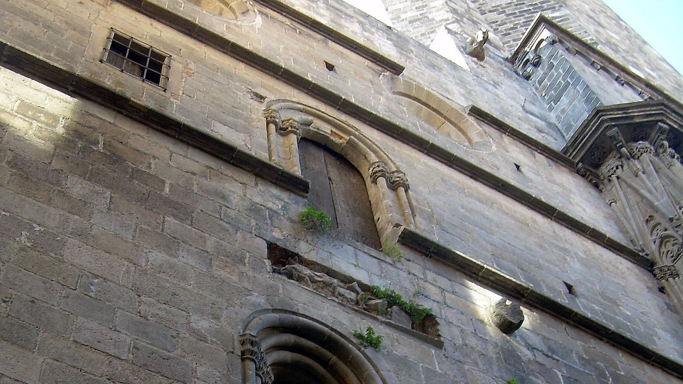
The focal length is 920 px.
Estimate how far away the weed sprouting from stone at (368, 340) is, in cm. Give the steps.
Opposite edges: (354, 336), (383, 336)
Actual size ~ 19.8 cm
Size in the image = 383 - 354 = 29 px
Depth = focal length * actual size / size in the image = 920 * 19.8 / 29 = 628.1 cm
